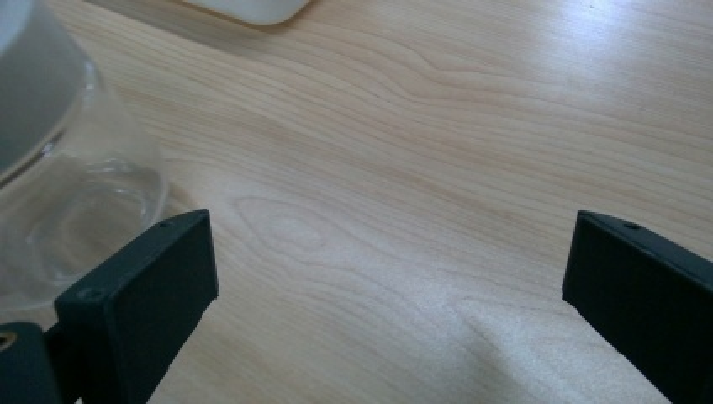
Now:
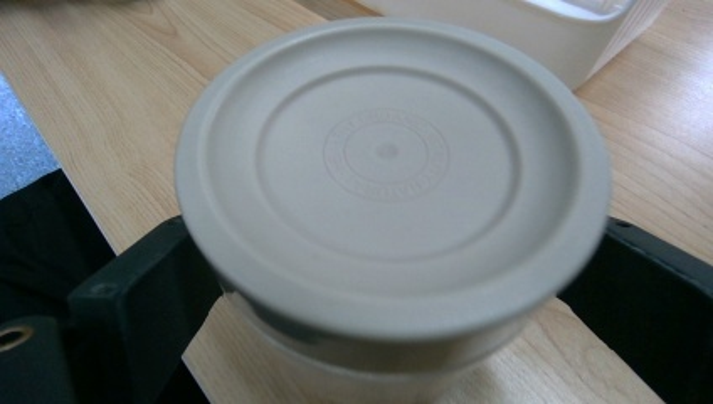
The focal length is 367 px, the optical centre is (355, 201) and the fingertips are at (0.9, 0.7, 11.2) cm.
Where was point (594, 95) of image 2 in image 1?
[320, 18]
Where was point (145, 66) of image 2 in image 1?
out of view
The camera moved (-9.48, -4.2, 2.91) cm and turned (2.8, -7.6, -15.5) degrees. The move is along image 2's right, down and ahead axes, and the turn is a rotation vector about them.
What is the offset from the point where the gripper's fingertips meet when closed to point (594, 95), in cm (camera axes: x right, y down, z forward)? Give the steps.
In image 1: (320, 18)
Lens distortion: small
Corrected for the turn = (320, 18) rotated by (-2.8, 7.6, 15.5) degrees = (415, 43)
Disparity in x = 415 − 594 = -179 px
Pixels from centre = 415 − 355 = 60 px
Depth = (focal length × move right − pixels from centre × move ahead) ÷ disparity = (367 × (-9.48) − 60 × 2.91) ÷ (-179) = (-3479.16 − 174.6) ÷ (-179) = -3653.76 ÷ (-179) = 20.4 cm
Right of the camera ≈ 13.4 cm
Down from the camera ≈ -6.0 cm
Offset = (right, down, depth) − fingertips = (13.4, -6.0, 20.4) − (0.9, 0.7, 11.2) = (12.5, -6.7, 9.2) cm
Would the fingertips close on that exact spot? no
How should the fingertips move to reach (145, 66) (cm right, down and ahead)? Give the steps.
In image 1: out of view, so can't triangulate
Estimated depth ≈ 22.8 cm
Right of the camera ≈ -13.2 cm
Down from the camera ≈ -8.5 cm
Offset = (right, down, depth) − fingertips = (-13.2, -8.5, 22.8) − (0.9, 0.7, 11.2) = (-14.1, -9.2, 11.6) cm
Would the fingertips close on that exact spot? no
